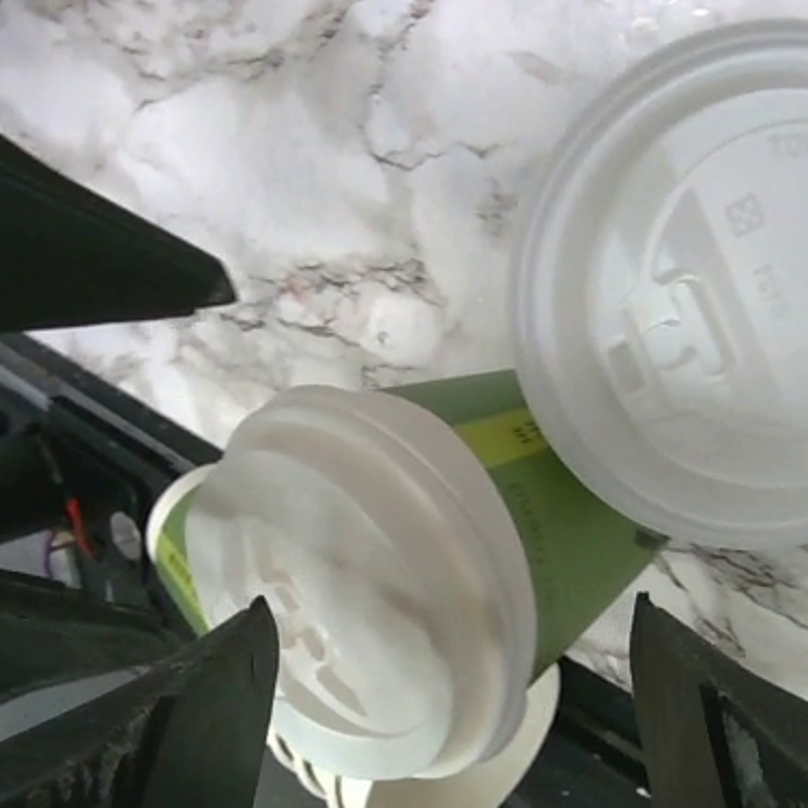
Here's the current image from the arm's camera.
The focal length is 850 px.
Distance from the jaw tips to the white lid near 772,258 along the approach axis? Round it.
roughly 6 centimeters
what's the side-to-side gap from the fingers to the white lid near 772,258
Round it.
6 centimeters to the right
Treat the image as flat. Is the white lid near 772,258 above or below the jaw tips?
above
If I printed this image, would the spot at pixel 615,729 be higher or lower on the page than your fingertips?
lower
